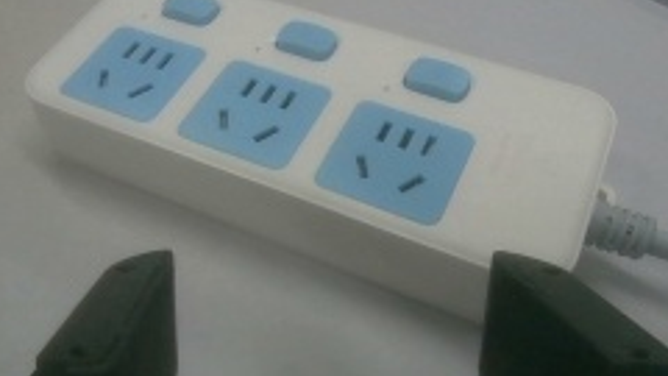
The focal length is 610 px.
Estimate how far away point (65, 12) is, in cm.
24.7
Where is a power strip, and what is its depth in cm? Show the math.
Location: (402, 157)
Edges: (42, 61), (587, 221)
Size in the image = sqrt((587 - 42)^2 + (221 - 61)^2) = 568 px
Real size ≈ 16.4 cm
Distance from the camera = focal length * real size / size in the image = 610 * 16.4 / 568 = 17.6 cm
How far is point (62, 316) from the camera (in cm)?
17.4
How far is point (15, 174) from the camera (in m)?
0.203
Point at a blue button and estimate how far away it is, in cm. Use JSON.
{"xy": [304, 40], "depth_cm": 18.5}
